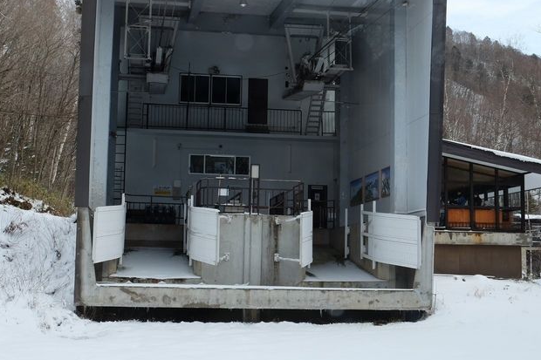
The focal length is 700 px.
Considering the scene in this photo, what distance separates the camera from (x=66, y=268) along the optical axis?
15.1m

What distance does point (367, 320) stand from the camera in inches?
558

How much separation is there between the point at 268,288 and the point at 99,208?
348 cm

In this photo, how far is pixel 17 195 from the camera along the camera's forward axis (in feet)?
71.7

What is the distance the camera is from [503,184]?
25.9 metres

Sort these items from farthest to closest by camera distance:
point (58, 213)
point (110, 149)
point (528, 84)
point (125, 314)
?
point (528, 84)
point (58, 213)
point (110, 149)
point (125, 314)

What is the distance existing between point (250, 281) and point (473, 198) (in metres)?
12.6

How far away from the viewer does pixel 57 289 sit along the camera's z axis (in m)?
13.7

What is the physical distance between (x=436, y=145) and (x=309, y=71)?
607 centimetres

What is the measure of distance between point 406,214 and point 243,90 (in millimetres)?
8798

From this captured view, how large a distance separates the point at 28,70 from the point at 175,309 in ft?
64.8

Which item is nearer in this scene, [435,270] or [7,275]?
[7,275]

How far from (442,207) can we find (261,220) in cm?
1175

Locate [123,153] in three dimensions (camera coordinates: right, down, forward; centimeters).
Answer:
(-439, -78, 2070)

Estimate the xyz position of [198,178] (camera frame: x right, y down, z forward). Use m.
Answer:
(-2.18, -0.06, 21.08)

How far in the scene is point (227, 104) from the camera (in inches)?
848

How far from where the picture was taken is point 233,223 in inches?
553

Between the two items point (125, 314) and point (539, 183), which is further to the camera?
point (539, 183)

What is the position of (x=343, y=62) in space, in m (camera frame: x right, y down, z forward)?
(1.94, -3.14, 18.52)

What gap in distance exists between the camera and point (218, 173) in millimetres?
21245

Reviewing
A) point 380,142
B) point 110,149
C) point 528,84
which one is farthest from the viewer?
point 528,84

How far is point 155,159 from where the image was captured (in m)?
20.8

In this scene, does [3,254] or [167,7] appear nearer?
[3,254]
